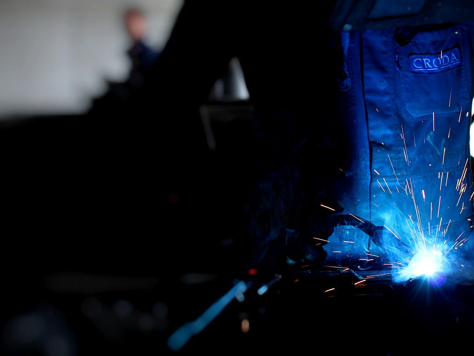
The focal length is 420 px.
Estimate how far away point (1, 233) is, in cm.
116.0
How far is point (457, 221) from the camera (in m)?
0.964
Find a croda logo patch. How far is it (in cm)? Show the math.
Position in the image: (435, 61)
Edges: (409, 65), (461, 58)
Span in the image = sqrt((461 - 409)^2 + (65 - 58)^2) = 52 px
True span ≈ 11.5 cm
Distance = focal length * true span / span in the image = 420 * 11.5 / 52 = 92.9 cm
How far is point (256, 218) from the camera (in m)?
1.267
